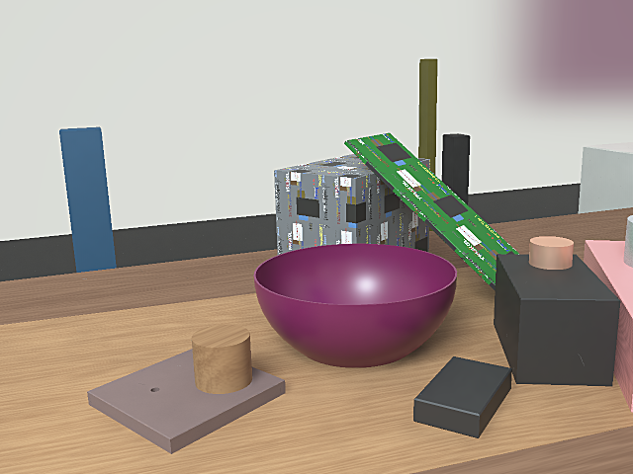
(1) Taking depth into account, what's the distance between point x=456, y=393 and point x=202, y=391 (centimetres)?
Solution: approx. 16 centimetres
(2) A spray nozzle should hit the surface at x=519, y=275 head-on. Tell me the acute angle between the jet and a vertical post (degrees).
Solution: approx. 0 degrees
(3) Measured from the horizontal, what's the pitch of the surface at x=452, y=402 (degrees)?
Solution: approx. 1 degree
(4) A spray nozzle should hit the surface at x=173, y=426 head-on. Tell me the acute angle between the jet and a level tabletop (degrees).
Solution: approx. 90 degrees
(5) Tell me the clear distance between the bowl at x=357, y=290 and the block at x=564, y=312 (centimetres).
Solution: approx. 3 centimetres
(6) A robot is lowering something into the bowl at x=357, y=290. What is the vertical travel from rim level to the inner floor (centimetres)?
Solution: approx. 6 centimetres
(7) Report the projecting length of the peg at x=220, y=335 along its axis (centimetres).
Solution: approx. 3 centimetres
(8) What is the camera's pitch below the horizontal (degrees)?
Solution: approx. 15 degrees
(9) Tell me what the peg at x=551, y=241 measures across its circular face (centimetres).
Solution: approx. 3 centimetres
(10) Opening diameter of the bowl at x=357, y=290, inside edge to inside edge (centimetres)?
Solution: approx. 15 centimetres
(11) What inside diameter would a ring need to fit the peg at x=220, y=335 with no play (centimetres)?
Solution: approx. 4 centimetres
